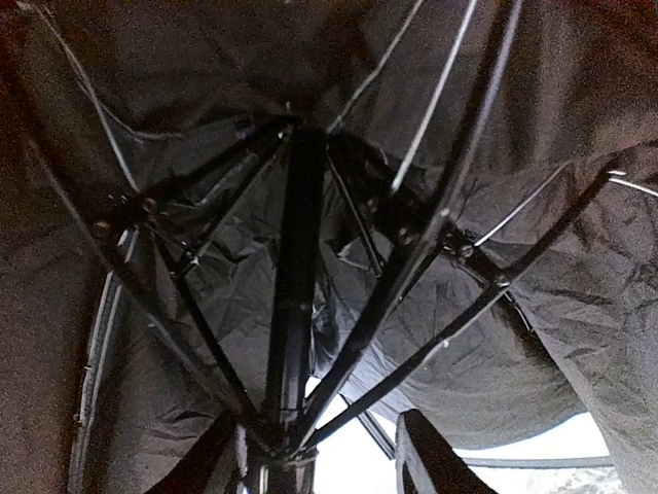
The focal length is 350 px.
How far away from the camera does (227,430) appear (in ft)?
0.257

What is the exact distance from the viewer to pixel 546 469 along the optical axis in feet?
1.446

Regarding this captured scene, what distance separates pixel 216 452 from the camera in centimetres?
6.9
